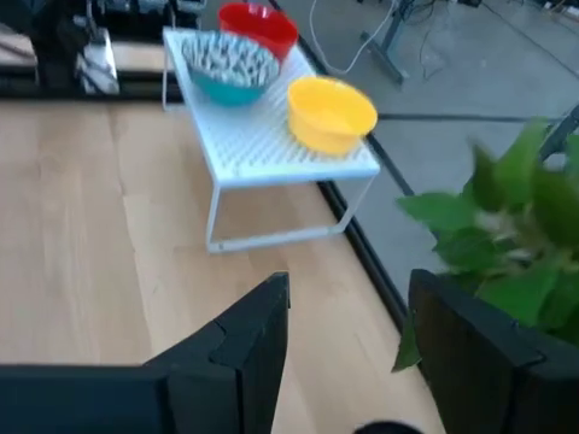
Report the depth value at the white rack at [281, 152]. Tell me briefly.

It's about 47.7 centimeters away.

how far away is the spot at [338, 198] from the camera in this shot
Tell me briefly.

Depth: 62.8 centimeters.

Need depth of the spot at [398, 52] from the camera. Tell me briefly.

Looks like 333.0 centimeters.

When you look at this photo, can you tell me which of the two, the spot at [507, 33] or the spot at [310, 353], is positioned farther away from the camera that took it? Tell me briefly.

Looks like the spot at [507, 33].

